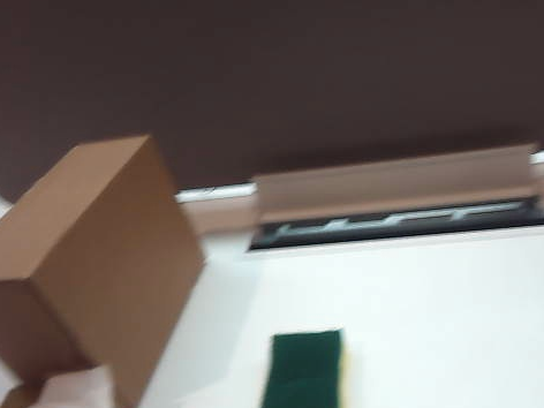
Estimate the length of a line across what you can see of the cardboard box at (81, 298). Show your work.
Real span ≈ 23.1 cm
Edges: (11, 368), (177, 205)
Span in pixels = √((177 - 11)² + (368 - 205)²) = 233 px
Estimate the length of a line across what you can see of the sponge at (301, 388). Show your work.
Real span ≈ 6.6 cm
Edges: (265, 389), (340, 388)
Span in pixels = √((340 - 265)² + (389 - 388)²) = 75 px
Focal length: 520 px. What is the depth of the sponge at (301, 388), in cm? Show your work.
Distance = focal length × real span / span in pixels = 520 × 6.6 / 75 = 45.8 cm
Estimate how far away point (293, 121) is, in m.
0.690
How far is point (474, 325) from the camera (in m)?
0.507
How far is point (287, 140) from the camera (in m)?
0.709
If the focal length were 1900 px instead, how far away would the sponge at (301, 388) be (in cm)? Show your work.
Distance = focal length × real span / span in pixels = 1900 × 6.6 / 75 = 167.2 cm
